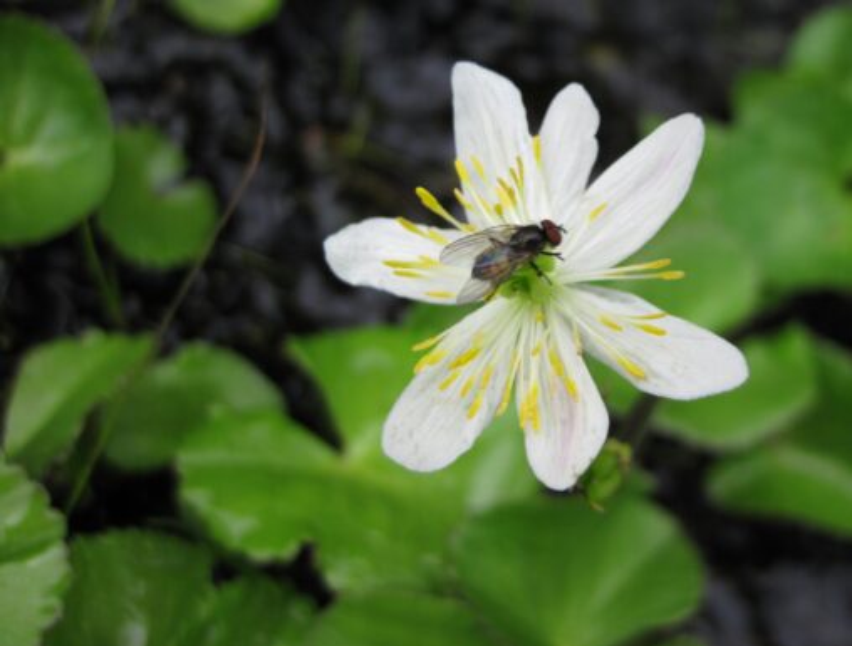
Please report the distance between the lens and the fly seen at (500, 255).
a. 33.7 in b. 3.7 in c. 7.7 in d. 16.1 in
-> b
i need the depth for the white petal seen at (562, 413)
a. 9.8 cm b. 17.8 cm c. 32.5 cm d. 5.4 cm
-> a
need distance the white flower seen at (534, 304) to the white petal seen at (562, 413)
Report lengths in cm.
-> 0.7 cm
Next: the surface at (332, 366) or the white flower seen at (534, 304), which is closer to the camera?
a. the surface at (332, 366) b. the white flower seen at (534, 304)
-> b
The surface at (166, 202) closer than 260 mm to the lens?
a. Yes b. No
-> a
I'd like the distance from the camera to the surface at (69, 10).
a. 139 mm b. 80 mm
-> a
